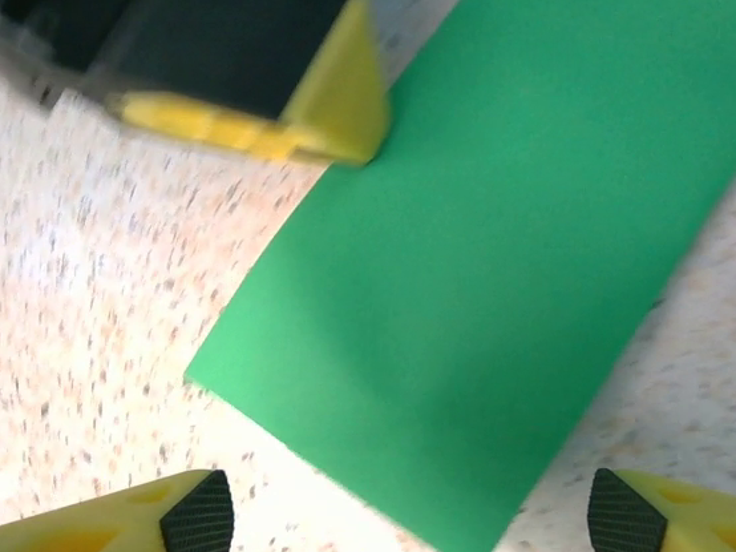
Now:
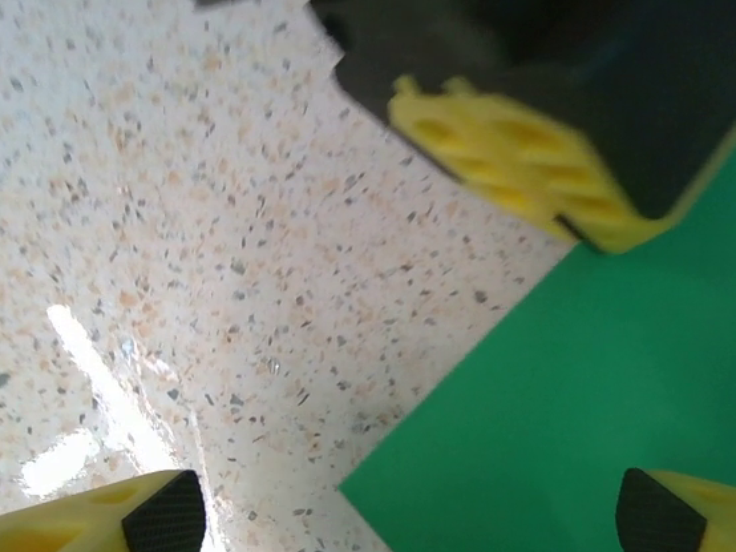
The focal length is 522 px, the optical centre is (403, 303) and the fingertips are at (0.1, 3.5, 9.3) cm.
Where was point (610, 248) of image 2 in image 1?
[355, 156]
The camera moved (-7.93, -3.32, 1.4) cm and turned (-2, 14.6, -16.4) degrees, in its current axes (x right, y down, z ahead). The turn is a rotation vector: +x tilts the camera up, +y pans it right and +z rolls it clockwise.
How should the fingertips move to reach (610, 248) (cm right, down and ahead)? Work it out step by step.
Same point in image 1: (355, 156)
Lens distortion: small
Corrected for the turn = (355, 156) rotated by (2, -14.6, 16.4) degrees = (265, 101)
Parallax in x = 265 − 610 = -345 px
Pixels from centre = 265 − 403 = -138 px
Depth = (focal length × move right − pixels from centre × move ahead) ÷ parallax = (522 × (-7.93) − (-138) × 1.4) ÷ (-345) = (-4139.46 − (-193.2)) ÷ (-345) = -3946.26 ÷ (-345) = 11.4 cm
Right of the camera = (x − centre x) × depth ÷ focal length = (610 − 403) × 11.4 ÷ 522 = 4.5 cm
Down from the camera = (y − centre y) × depth ÷ focal length = (248 − 303) × 11.4 ÷ 522 = -1.2 cm
From the fingertips = (right, down, depth) − fingertips = (4.5, -1.2, 11.4) − (0.1, 3.5, 9.3) = (4.4, -4.7, 2.1) cm
Between the fingers? no
